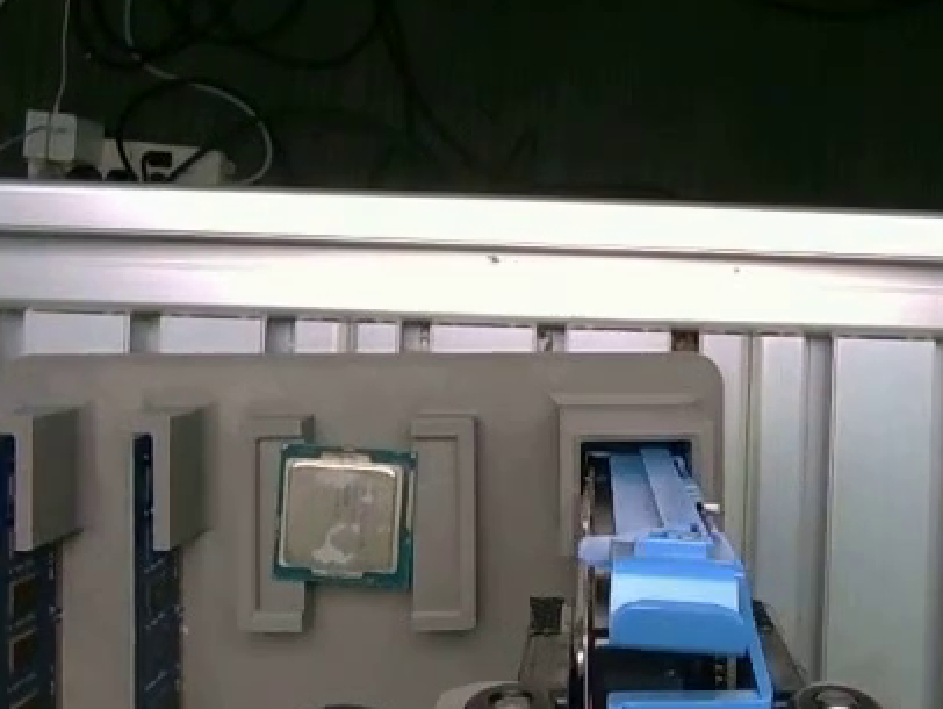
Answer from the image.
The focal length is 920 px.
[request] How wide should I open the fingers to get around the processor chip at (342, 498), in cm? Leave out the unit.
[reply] 3.5
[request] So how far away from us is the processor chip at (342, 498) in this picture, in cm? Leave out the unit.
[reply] 25.1
